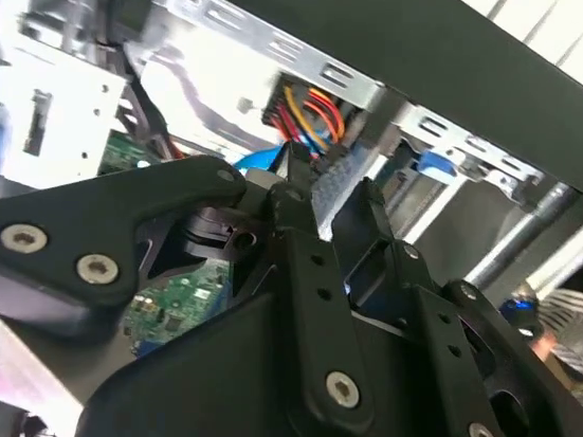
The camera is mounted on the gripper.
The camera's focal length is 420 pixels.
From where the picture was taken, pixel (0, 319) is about 6.3 cm away.
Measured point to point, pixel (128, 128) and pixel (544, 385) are 22.3 cm apart.
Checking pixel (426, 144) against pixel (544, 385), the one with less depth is pixel (544, 385).
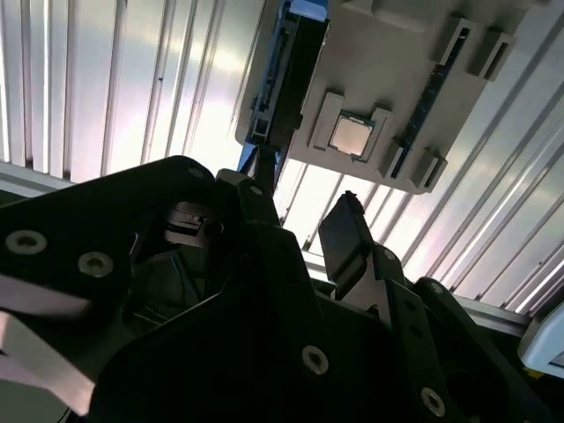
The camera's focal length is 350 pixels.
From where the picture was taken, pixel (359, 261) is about 12.2 cm away.
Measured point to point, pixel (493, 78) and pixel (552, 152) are 12.8 cm apart.
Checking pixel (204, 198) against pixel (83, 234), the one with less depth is pixel (83, 234).
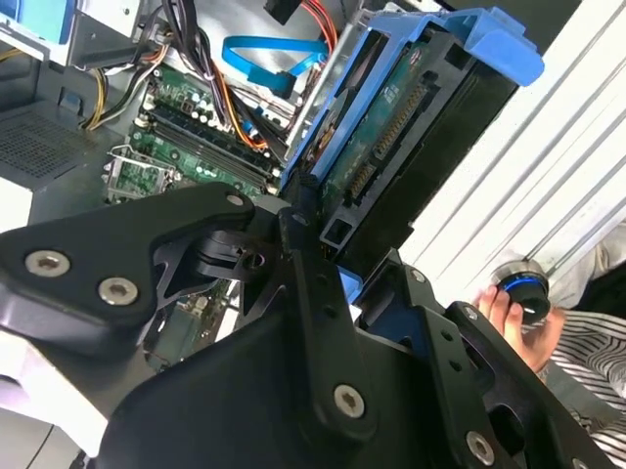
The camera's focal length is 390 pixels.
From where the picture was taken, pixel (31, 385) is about 6.4 cm away.
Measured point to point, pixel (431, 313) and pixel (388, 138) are 5.1 cm apart.
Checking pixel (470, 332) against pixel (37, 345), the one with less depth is pixel (37, 345).
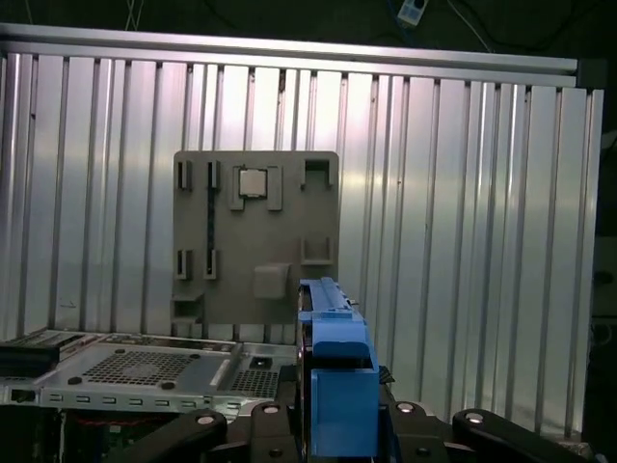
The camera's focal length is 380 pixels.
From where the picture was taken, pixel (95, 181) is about 48.9 cm away.
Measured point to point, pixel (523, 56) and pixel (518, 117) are 7.7 cm apart.
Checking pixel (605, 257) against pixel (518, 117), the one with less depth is pixel (518, 117).
